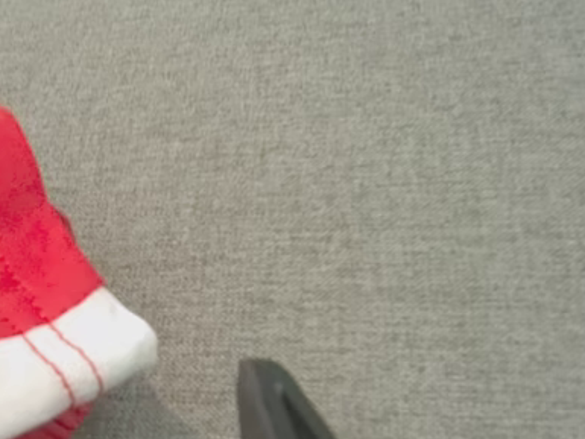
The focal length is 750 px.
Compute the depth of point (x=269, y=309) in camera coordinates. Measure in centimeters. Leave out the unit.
16.7
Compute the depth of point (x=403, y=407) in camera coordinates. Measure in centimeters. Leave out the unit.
15.2
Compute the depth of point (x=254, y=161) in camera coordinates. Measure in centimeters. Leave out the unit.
19.6
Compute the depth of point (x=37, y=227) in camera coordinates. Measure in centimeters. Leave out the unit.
12.2
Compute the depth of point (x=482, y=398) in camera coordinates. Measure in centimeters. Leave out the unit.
15.4
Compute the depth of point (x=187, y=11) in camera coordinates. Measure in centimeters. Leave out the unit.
24.3
